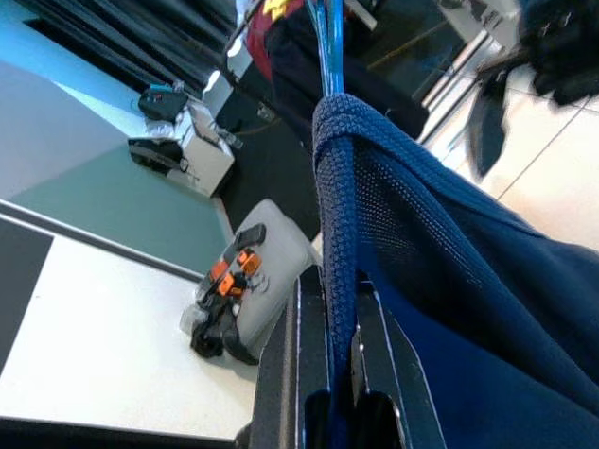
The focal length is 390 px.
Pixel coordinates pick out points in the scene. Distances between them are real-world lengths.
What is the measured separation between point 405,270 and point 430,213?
0.061ft

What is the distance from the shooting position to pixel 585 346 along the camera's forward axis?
124 millimetres

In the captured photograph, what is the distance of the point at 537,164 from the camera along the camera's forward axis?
117.8 centimetres

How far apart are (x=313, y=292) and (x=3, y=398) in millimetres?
1131

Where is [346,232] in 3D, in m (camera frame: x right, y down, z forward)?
(0.010, 0.002, 0.079)

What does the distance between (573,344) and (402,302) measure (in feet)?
0.19

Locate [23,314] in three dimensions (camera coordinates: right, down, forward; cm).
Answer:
(-76.2, 24.8, 106.3)

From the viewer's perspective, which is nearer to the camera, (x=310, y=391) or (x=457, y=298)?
(x=310, y=391)

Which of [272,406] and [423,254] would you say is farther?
[423,254]

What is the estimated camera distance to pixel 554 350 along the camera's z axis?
4.07 inches

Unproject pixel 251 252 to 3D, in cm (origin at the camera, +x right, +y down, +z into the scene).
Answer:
(-17.5, 10.3, 140.4)

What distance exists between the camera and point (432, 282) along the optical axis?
0.343ft

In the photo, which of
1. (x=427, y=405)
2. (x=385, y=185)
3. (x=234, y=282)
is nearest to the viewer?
(x=427, y=405)

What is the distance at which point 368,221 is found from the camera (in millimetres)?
98

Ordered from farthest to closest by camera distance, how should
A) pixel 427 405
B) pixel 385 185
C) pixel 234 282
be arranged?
pixel 234 282, pixel 385 185, pixel 427 405

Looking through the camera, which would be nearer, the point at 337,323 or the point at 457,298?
the point at 337,323

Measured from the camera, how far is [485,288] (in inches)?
3.95

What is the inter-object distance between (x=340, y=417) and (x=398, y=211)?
0.05 metres

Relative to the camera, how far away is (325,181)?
83 mm

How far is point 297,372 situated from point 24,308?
1288mm

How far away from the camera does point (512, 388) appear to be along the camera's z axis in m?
0.10

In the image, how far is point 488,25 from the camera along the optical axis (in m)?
1.10
